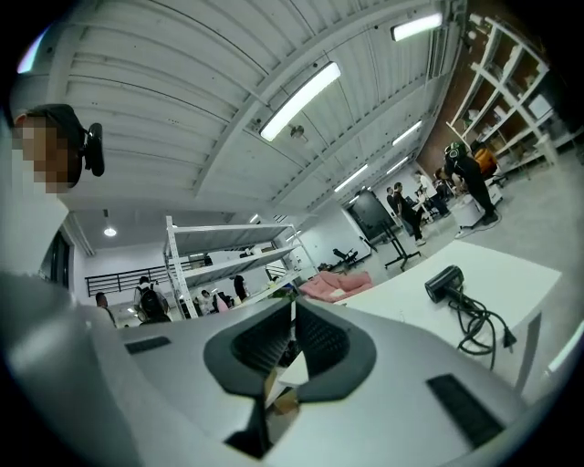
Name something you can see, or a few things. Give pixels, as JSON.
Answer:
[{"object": "hair dryer", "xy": [444, 282]}]

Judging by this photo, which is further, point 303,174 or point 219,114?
point 303,174

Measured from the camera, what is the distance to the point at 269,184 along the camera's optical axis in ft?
9.430

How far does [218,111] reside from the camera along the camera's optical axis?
1.142 metres

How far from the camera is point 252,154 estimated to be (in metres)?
1.964

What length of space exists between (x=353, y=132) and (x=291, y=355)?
367.0 centimetres

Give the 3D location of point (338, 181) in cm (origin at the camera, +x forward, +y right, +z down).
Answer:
(438.7, 149.4, -164.5)

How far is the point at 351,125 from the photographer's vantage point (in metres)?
2.284

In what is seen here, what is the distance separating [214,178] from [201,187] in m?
0.318

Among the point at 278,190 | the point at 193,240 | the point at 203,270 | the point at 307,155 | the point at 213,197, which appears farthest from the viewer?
the point at 278,190

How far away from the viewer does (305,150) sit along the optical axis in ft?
8.085

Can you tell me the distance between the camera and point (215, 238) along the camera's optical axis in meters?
1.544

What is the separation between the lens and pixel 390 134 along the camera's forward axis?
9.962 ft

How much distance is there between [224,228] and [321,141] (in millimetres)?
2388

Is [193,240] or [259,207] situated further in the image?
[259,207]

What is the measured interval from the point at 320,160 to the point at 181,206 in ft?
9.041

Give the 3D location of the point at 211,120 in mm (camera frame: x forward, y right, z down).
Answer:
(1186, -949, -1262)

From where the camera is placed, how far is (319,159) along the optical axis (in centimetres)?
275.0
